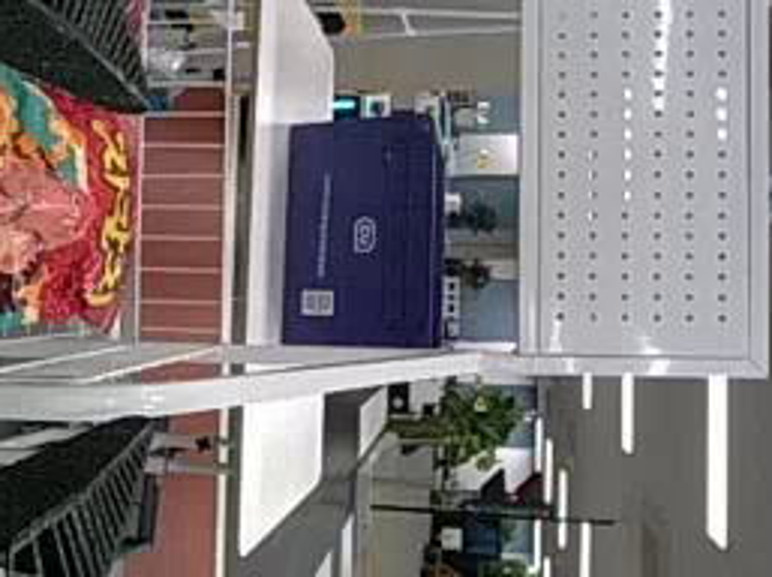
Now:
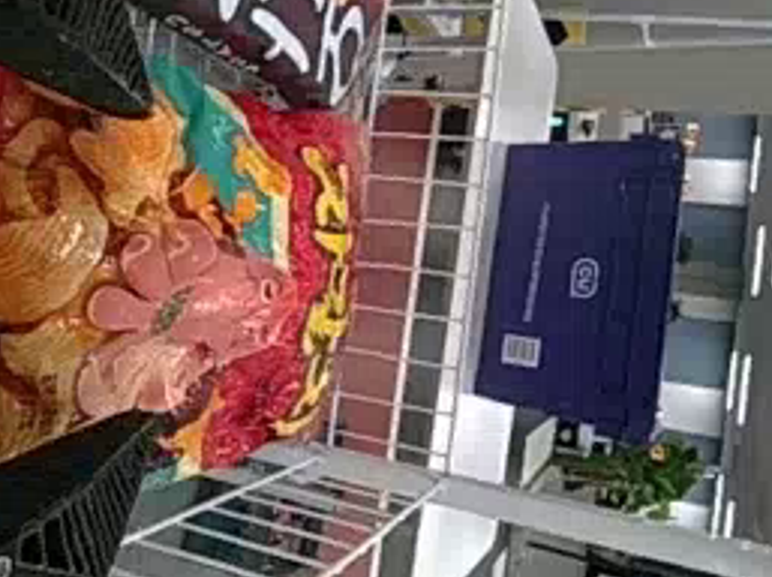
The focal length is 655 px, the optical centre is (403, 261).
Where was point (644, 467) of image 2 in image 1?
[469, 419]
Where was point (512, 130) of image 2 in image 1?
[292, 113]
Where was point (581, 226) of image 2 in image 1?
[357, 191]
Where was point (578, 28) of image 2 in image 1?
[354, 19]
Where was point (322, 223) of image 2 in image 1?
[108, 168]
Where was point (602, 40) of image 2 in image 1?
[373, 29]
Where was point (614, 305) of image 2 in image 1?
[391, 255]
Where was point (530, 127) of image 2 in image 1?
[311, 110]
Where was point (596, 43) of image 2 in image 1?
[370, 32]
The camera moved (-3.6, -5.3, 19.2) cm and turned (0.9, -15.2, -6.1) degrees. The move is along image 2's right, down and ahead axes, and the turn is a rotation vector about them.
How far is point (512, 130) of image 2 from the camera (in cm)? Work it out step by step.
Same point in image 1: (292, 113)
Lens distortion: small
Without the rotation = (292, 113) rotated by (-0.9, 15.2, 6.1) degrees = (482, 123)
Shift in x = 482 − 512 = -30 px
Pixels from centre = 482 − 403 = 79 px
Depth = (focal length × move right − pixels from centre × move ahead) / shift = (655 × (-3.6) − 79 × 19.2) / (-30) = (-2358 − 1516.8) / (-30) = -3874.8 / (-30) = 129.2 cm
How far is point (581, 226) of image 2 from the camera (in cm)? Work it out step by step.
Same point in image 1: (357, 191)
Lens distortion: small
Without the rotation = (357, 191) rotated by (-0.9, 15.2, 6.1) degrees = (539, 205)
Shift in x = 539 − 581 = -42 px
Pixels from centre = 539 − 403 = 136 px
Depth = (focal length × move right − pixels from centre × move ahead) / shift = (655 × (-3.6) − 136 × 19.2) / (-42) = (-2358 − 2611.2) / (-42) = -4969.2 / (-42) = 118.3 cm
